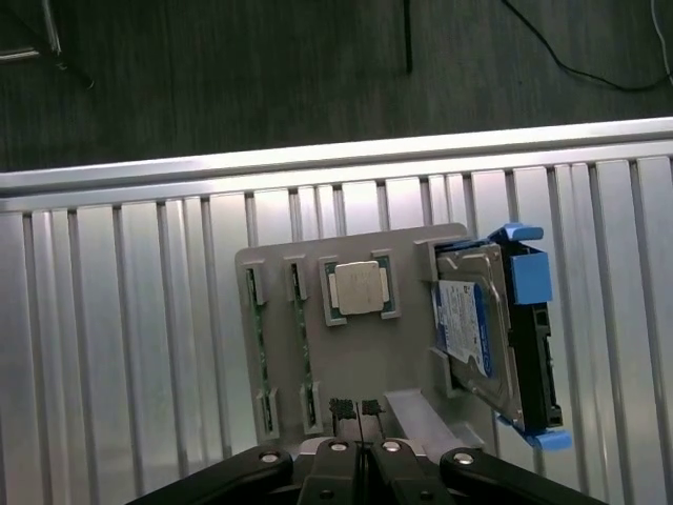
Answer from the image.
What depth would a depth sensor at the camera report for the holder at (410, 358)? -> About 0.365 meters from the camera.
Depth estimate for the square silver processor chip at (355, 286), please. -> The square silver processor chip at (355, 286) sits about 0.352 meters away.
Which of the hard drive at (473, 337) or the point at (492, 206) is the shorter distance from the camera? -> It looks like the hard drive at (473, 337) is nearer.
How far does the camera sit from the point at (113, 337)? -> I'd say 0.364 meters.
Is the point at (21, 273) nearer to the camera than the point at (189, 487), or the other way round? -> the point at (189, 487)
